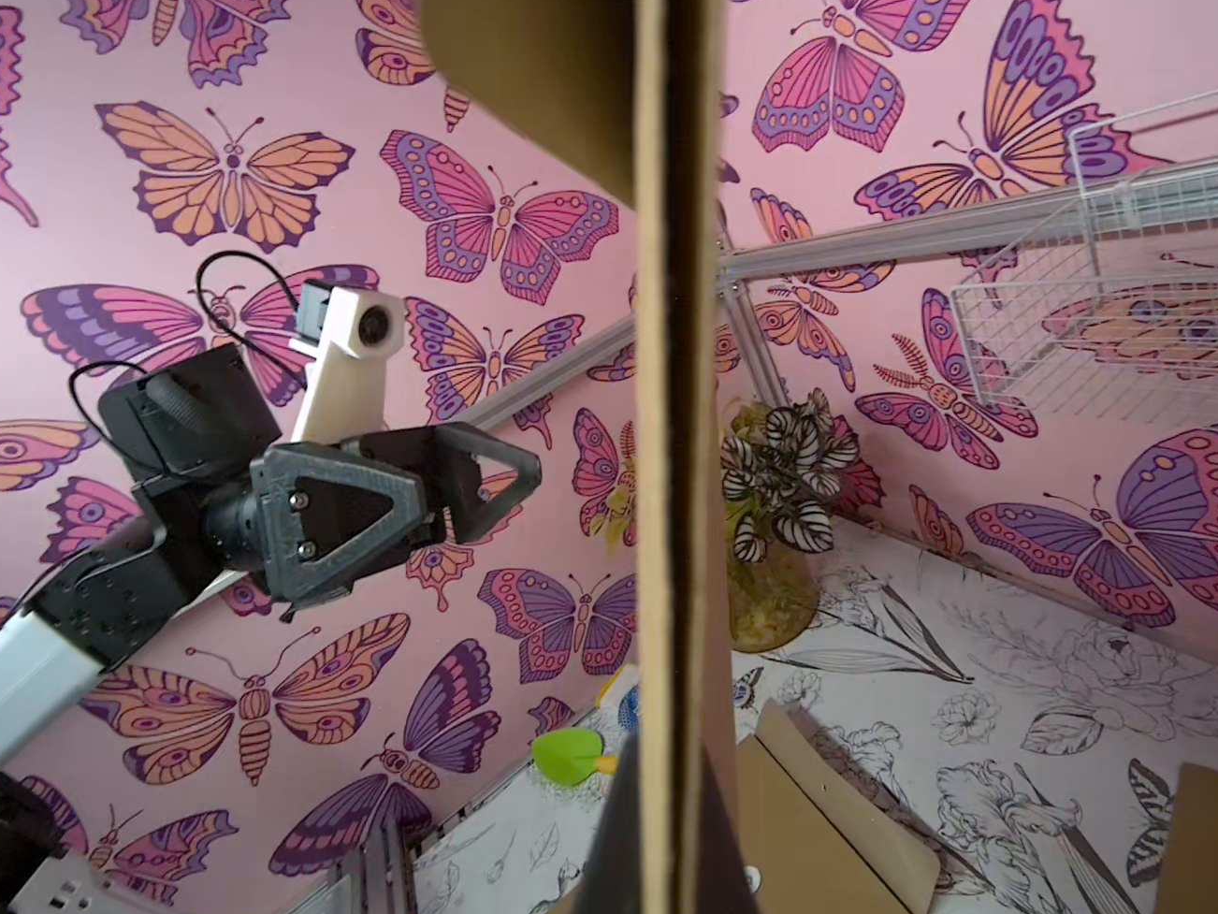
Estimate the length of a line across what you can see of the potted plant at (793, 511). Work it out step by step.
True span ≈ 28.2 cm
Opposite edges: (786, 406), (801, 631)
Span in pixels = √((801 − 786)² + (631 − 406)²) = 225 px
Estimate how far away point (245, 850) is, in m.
0.75
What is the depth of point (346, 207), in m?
0.73
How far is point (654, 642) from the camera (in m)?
0.06
